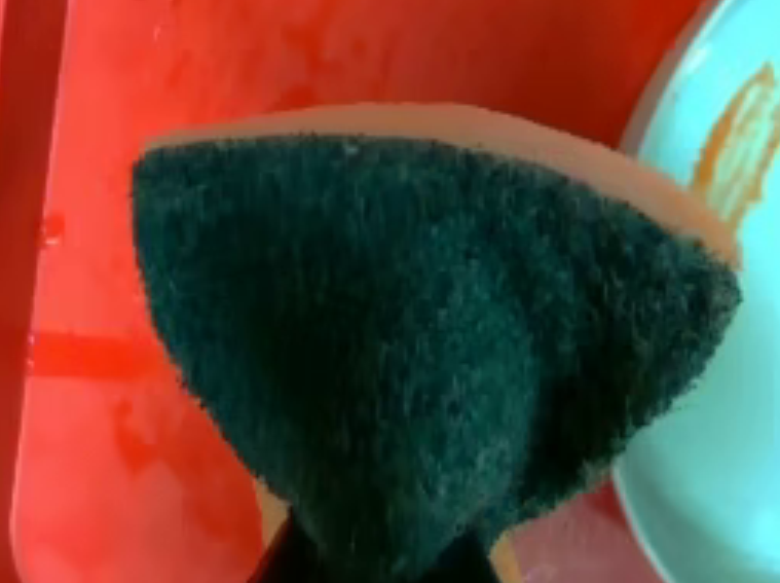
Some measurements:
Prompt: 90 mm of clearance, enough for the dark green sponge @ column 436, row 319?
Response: Yes.

